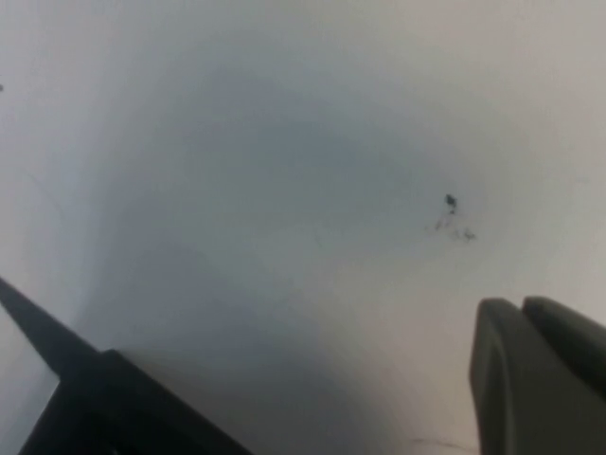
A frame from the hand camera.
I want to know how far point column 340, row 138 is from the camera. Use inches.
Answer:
about 7.9 inches
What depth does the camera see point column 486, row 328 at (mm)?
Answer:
about 113 millimetres
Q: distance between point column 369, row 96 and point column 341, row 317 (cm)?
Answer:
about 7.7 centimetres
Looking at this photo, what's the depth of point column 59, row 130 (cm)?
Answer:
about 23.3 centimetres
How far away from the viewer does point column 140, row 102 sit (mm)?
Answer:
about 222 millimetres
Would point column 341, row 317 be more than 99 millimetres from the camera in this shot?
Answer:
yes
